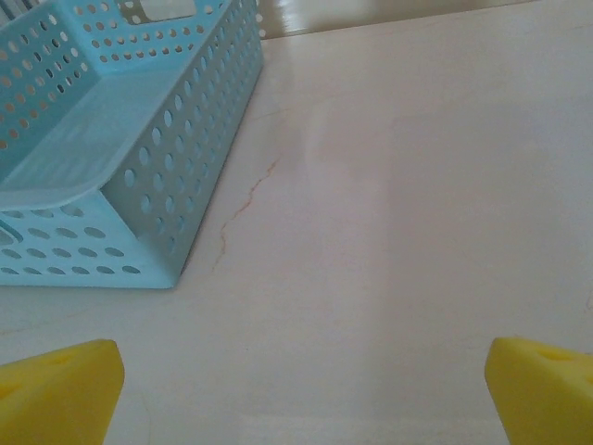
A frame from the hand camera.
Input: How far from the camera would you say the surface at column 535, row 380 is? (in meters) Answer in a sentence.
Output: The surface at column 535, row 380 has a depth from the camera of 0.08 m.
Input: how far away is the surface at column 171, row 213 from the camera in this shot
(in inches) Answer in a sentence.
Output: The camera sees the surface at column 171, row 213 at a depth of 7 in.
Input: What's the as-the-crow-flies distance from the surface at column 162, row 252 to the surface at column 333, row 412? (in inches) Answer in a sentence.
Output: Between the surface at column 162, row 252 and the surface at column 333, row 412, the distance is 4 in.
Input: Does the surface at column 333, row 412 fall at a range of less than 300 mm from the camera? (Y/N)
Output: Y
